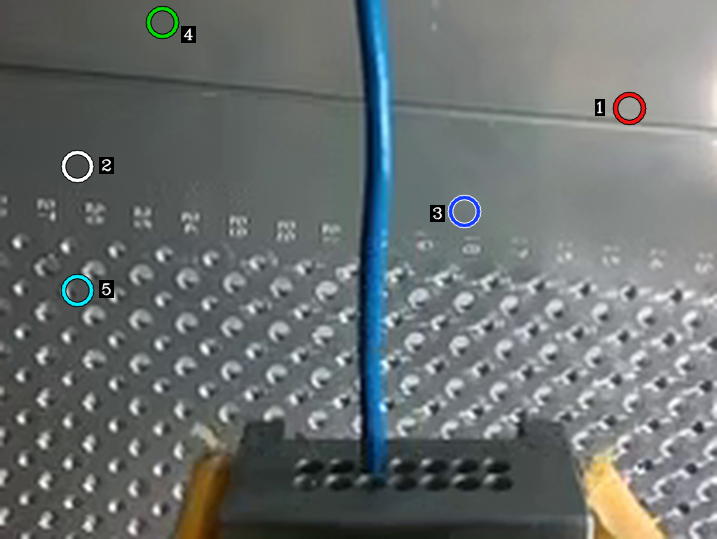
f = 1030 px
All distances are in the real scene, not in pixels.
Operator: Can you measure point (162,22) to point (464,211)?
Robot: approximately 14.3 centimeters
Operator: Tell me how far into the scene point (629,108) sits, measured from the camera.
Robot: approximately 42.6 centimeters
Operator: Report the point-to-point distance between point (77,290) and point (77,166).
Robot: approximately 5.3 centimeters
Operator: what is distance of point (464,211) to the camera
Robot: approximately 43.7 centimeters
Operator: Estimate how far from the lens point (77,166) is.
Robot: approximately 43.6 centimeters
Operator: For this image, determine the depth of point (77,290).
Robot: approximately 44.9 centimeters
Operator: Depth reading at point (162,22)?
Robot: approximately 42.2 centimeters
